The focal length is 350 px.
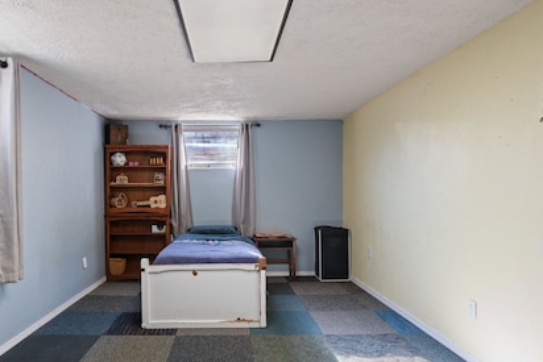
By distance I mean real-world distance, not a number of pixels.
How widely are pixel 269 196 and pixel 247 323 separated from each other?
223cm

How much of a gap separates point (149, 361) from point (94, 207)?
2.40 m

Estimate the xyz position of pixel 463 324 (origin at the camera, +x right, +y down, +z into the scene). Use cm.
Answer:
(126, 97, 247)

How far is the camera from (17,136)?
229 centimetres

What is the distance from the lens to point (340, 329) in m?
2.86

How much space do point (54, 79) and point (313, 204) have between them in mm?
3407

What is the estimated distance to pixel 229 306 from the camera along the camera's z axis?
281 centimetres

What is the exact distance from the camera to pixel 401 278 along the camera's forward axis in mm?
3317

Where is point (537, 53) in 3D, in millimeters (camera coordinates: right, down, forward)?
(1325, -640, 2021)

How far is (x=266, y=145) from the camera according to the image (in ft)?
15.9

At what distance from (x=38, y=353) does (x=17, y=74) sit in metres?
2.00

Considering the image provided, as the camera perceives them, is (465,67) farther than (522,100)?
Yes

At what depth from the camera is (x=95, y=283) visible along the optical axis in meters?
3.84

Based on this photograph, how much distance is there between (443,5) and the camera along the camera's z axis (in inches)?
80.1

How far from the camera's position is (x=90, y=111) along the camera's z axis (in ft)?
12.8

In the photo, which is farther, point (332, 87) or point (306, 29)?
point (332, 87)

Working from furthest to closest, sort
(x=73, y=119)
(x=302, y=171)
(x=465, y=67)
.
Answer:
1. (x=302, y=171)
2. (x=73, y=119)
3. (x=465, y=67)

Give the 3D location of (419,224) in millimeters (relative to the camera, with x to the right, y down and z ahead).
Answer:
(1191, 370, 3046)

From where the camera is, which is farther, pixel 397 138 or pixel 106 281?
pixel 106 281

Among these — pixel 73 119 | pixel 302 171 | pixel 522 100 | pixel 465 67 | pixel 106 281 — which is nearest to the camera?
pixel 522 100

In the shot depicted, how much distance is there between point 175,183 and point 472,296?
345cm

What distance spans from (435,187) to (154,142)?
343cm

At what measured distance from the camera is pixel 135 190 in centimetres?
450
